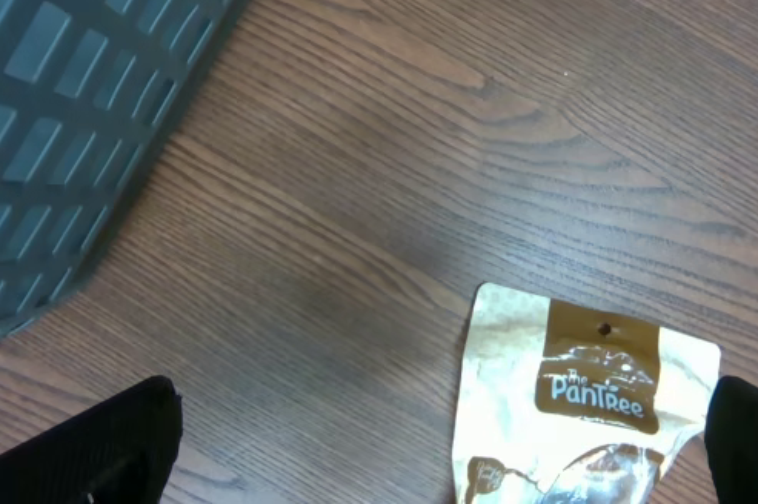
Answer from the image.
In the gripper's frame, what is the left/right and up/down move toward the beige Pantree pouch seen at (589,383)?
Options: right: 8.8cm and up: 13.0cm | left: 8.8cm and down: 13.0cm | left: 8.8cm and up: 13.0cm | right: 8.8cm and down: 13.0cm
right: 8.8cm and down: 13.0cm
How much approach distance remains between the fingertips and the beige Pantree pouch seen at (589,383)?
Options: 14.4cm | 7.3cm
14.4cm
